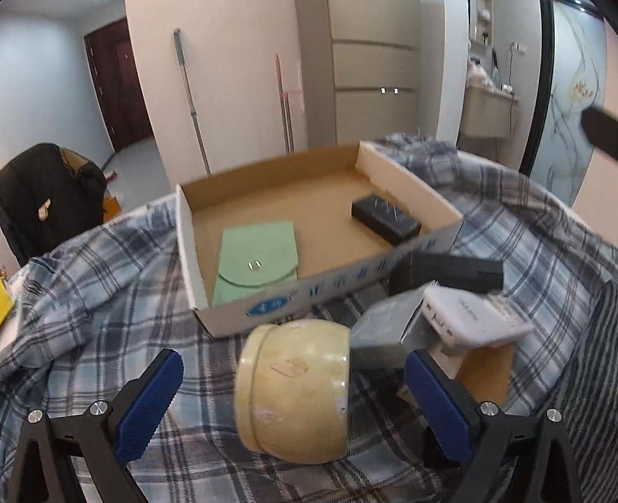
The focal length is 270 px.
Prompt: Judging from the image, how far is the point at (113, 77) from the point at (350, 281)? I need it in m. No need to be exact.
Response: Approximately 4.44 m.

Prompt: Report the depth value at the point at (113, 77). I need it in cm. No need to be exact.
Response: 246 cm.

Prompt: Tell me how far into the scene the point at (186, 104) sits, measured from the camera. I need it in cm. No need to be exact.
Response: Maybe 125 cm.

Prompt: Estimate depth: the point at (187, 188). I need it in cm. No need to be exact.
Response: The camera is 28 cm from the point at (187, 188).

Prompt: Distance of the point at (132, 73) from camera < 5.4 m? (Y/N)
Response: Y

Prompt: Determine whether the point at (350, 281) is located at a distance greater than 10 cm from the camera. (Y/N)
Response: Y

